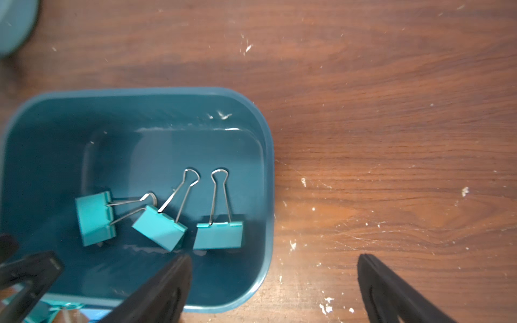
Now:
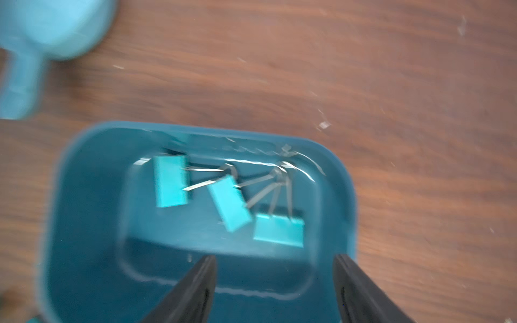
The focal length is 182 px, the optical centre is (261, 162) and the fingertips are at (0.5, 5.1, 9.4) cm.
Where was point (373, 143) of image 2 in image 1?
[298, 51]
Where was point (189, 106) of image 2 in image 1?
[122, 67]
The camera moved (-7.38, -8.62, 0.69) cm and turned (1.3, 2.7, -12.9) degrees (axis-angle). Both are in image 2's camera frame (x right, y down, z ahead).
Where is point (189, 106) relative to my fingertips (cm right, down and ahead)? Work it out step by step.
In image 1: (122, 67)
Lens distortion: small
With the camera's turn undone = (122, 67) rotated by (-1.3, -2.7, 12.9) degrees = (135, 39)
Shift in y = 39 - 106 = -67 px
Pixels from centre = 39 - 162 = -123 px
Depth = (focal length * move down - pixels from centre * move ahead) / shift = (182 * (-8.62) - (-123) * 0.69) / (-67) = (-1568.84 - (-84.87)) / (-67) = -1483.97 / (-67) = 22.1 cm
Right of the camera ≈ -8.8 cm
Down from the camera ≈ -6.3 cm
Offset = (right, down, depth) - fingertips = (-8.8, -6.3, 22.1) - (0.5, 5.1, 9.4) = (-9.3, -11.4, 12.7) cm
Would closing now pinch that exact spot? no
